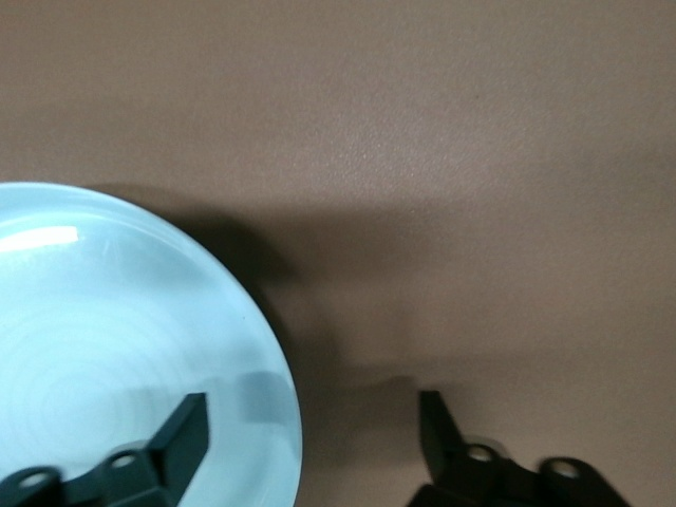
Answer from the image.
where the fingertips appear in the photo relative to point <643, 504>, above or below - Above.
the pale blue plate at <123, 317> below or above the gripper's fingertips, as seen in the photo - Above.
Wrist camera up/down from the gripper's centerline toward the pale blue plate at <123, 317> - Up.
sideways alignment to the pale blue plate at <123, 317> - Left by 7.6cm.
